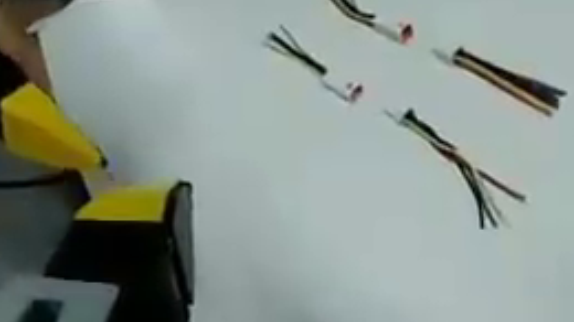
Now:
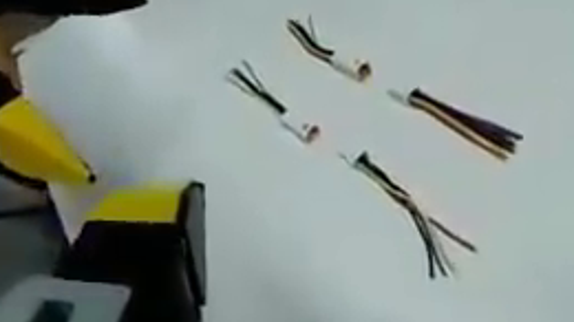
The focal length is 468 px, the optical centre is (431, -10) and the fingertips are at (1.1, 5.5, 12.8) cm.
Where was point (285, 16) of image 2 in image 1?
out of view
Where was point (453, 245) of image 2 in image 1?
[502, 196]
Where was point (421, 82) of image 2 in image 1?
[463, 42]
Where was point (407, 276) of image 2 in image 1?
[454, 229]
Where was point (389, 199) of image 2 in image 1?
[436, 153]
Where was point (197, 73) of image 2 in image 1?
[231, 41]
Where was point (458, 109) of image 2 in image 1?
[501, 67]
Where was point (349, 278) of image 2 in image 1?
[396, 233]
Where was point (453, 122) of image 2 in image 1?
[498, 79]
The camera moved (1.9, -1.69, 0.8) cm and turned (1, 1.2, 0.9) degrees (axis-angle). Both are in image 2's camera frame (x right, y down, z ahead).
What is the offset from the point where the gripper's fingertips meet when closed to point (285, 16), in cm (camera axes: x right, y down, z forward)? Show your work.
Match in image 1: out of view, so can't triangulate
Estimated depth ≈ 35.0 cm
Right of the camera ≈ -11.3 cm
Down from the camera ≈ 2.0 cm
From the fingertips = (right, down, depth) − fingertips = (-11.3, 2.0, 35.0) − (1.1, 5.5, 12.8) = (-12.4, -3.5, 22.2) cm
Would the fingertips close on that exact spot? no
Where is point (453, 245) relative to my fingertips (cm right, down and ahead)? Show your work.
Match in image 1: (502, 196)
Lens distortion: large, but it mostly cancels out here
With the camera's turn undone = (502, 196) rotated by (-1, -1.2, -0.9) degrees = (496, 204)
Shift in x = 496 − 453 = 43 px
Pixels from centre = 496 − 431 = 65 px
Depth = (focal length × move right − pixels from centre × move ahead) ÷ shift = (468 × 1.9 − 65 × 0.8) ÷ 43 = (889.2 − 52) ÷ 43 = 837.2 ÷ 43 = 19.5 cm
Right of the camera ≈ 1.0 cm
Down from the camera ≈ 12.0 cm
From the fingertips = (right, down, depth) − fingertips = (1.0, 12.0, 19.5) − (1.1, 5.5, 12.8) = (-0.1, 6.5, 6.7) cm
Would the fingertips close on that exact spot? no
